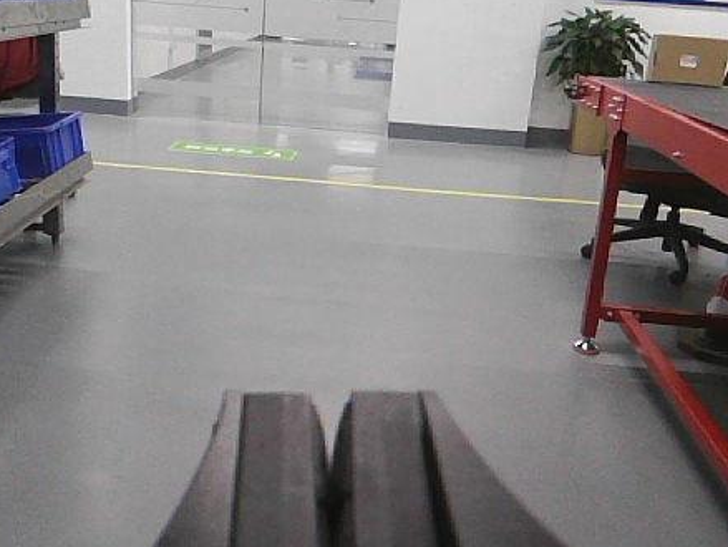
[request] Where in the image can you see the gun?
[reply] I can't tell, because I don't see any gun.
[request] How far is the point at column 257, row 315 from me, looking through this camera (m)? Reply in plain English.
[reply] In camera coordinates, the point at column 257, row 315 has a depth of 2.47 m.
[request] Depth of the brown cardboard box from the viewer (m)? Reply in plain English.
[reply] The distance from the camera to the brown cardboard box is 2.58 m.
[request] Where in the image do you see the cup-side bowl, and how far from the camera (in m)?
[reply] I don't see any cup-side bowl in this image.
